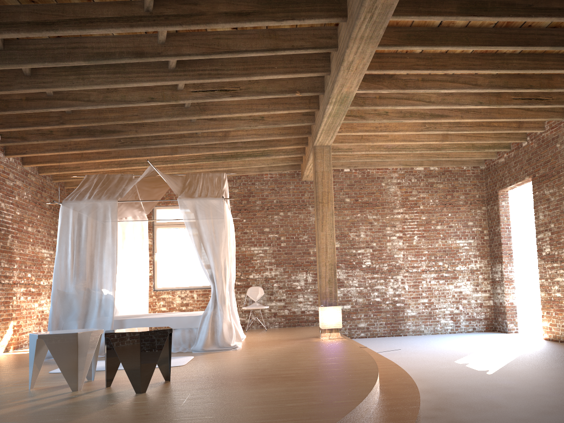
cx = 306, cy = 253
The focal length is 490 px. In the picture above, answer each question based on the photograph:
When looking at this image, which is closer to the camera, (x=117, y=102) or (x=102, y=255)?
(x=117, y=102)

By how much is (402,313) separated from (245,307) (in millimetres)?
3427

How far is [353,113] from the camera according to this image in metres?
7.67

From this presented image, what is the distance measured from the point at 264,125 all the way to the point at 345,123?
152 centimetres

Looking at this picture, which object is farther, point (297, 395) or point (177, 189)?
point (177, 189)

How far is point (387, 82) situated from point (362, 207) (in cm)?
431

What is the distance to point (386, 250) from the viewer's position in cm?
1060

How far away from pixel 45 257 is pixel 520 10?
28.1 feet

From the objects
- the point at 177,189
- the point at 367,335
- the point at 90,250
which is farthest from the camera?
the point at 367,335

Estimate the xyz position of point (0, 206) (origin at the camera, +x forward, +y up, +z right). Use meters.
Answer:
(7.55, 0.73, -4.76)

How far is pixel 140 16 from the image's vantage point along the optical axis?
14.8 feet

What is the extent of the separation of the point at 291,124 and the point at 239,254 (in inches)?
142

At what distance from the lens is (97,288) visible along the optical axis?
6571 millimetres

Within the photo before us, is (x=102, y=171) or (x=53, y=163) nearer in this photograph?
(x=53, y=163)

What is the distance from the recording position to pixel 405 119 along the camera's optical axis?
25.4 ft

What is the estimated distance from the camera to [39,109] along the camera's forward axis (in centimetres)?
610

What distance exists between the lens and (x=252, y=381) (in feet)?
13.7

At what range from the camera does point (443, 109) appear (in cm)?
781

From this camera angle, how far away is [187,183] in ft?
24.1

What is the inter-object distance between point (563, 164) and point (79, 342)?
7.68 metres

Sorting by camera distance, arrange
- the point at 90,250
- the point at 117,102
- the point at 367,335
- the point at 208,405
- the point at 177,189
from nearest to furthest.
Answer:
the point at 208,405, the point at 117,102, the point at 90,250, the point at 177,189, the point at 367,335

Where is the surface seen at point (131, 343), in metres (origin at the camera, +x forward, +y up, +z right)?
(3.89, -0.72, -1.40)

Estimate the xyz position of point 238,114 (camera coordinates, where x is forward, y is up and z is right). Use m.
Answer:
(6.93, 1.98, -0.98)
